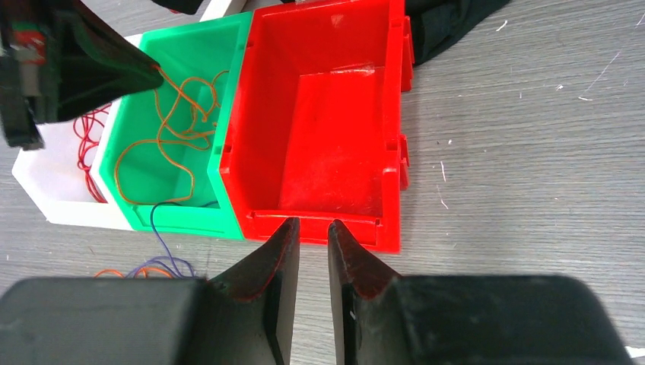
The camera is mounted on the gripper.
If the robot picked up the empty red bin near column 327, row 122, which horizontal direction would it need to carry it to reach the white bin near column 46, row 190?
Left.
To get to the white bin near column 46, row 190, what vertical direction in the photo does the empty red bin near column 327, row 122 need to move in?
Down.
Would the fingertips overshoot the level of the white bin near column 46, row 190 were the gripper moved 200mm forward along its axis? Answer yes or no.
Yes.
